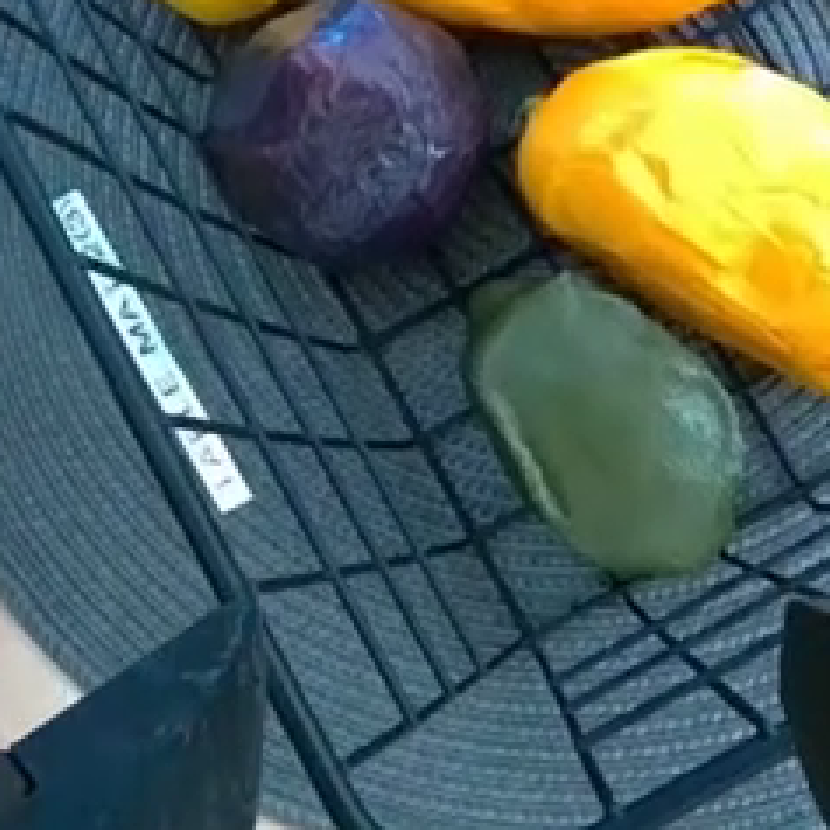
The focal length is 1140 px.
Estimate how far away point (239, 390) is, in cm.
29.9
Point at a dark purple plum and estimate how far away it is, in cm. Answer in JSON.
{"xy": [344, 138], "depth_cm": 25.0}
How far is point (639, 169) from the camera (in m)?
0.25
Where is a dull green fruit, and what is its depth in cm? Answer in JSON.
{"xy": [607, 411], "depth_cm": 24.6}
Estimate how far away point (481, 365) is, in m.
0.25
